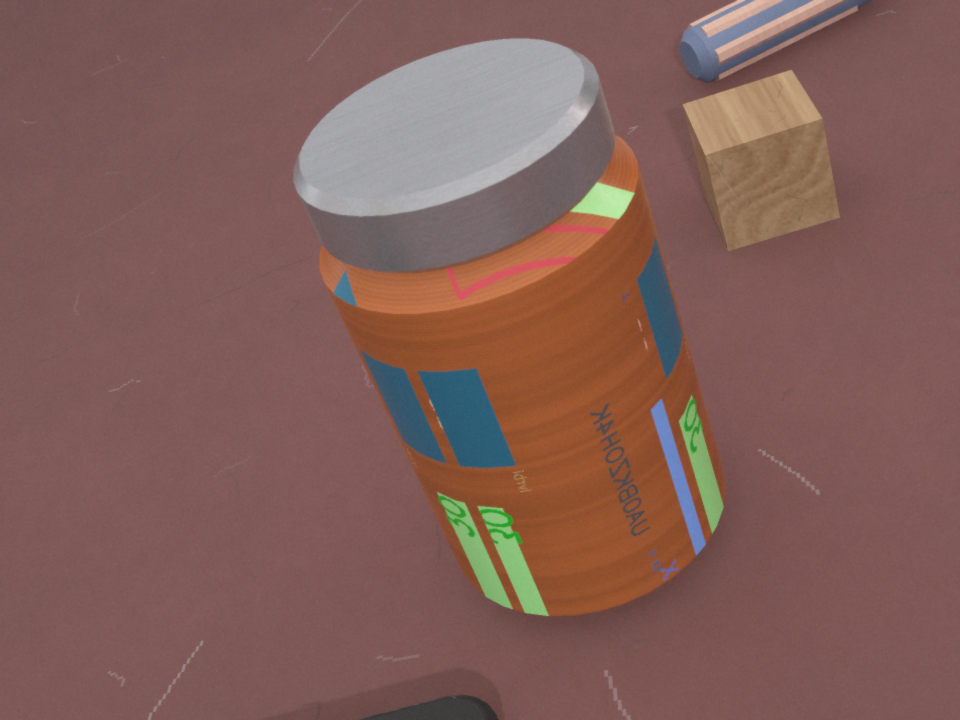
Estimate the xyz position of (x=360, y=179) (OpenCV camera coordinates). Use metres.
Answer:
(-0.020, -0.030, 0.208)

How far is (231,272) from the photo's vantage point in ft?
1.380

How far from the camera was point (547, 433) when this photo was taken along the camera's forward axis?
223 millimetres

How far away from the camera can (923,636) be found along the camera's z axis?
23.0 centimetres

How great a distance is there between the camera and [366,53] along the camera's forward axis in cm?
53.3

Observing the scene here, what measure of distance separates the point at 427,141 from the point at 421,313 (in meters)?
0.029

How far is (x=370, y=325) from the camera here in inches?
8.59

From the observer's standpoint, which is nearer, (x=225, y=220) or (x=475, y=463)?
(x=475, y=463)

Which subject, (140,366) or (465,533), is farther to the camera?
(140,366)

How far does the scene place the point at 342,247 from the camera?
0.212 m

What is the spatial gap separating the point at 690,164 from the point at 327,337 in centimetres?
12.0

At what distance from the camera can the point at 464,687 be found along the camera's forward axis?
0.254 meters

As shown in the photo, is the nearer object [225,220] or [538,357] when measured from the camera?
[538,357]

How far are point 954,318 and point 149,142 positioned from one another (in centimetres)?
35.3

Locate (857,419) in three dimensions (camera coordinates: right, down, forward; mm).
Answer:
(82, 13, 278)

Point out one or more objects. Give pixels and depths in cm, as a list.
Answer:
- block [762,159]: 32.6 cm

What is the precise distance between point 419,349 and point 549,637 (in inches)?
2.98

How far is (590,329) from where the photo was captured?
215mm
